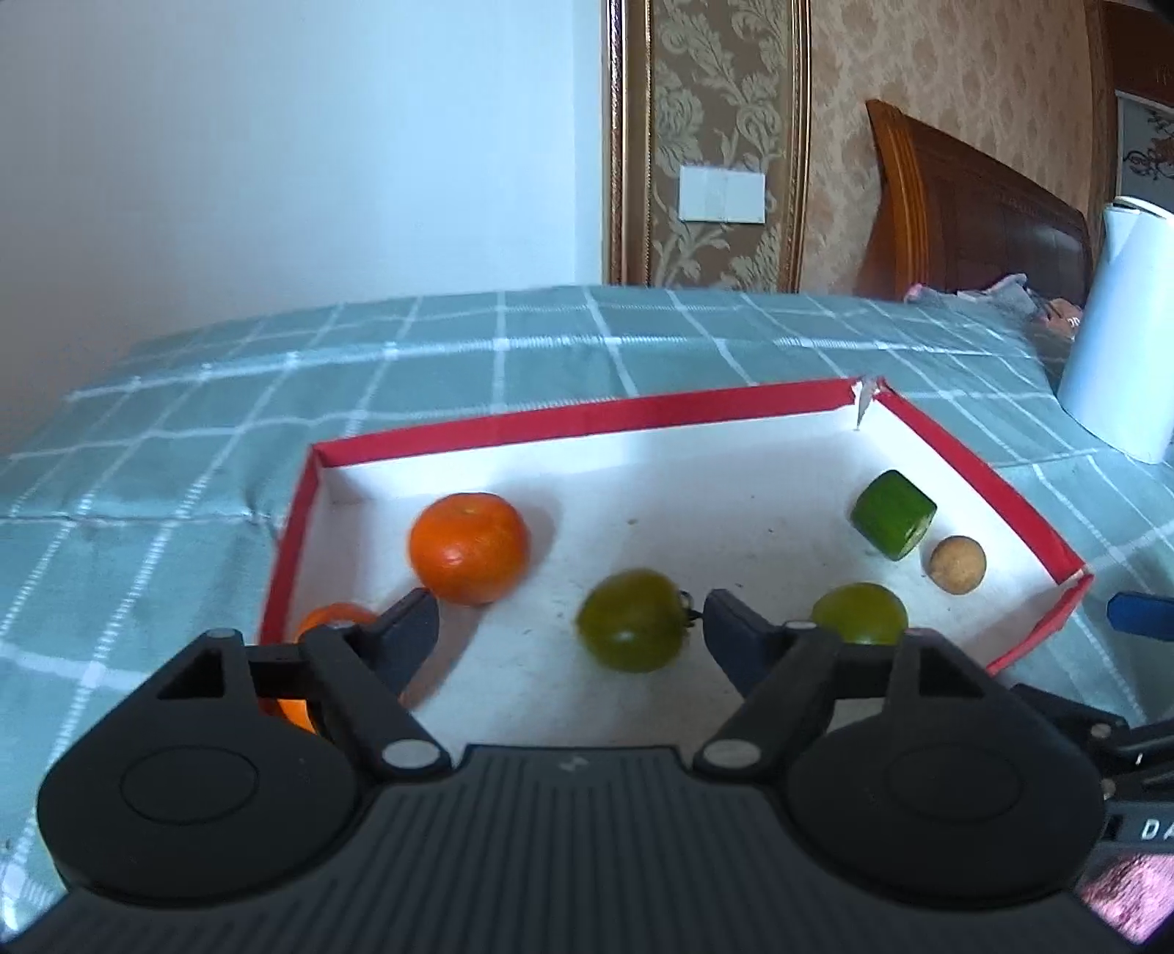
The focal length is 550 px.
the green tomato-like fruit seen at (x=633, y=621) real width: 33 mm.
